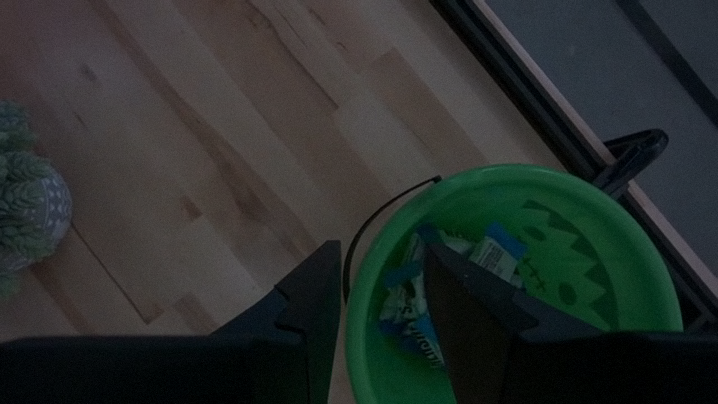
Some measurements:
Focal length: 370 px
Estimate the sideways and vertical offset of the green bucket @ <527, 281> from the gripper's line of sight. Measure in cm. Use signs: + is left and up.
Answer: (-11.7, -9.7)
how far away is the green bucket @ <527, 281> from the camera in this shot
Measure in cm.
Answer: 27.2
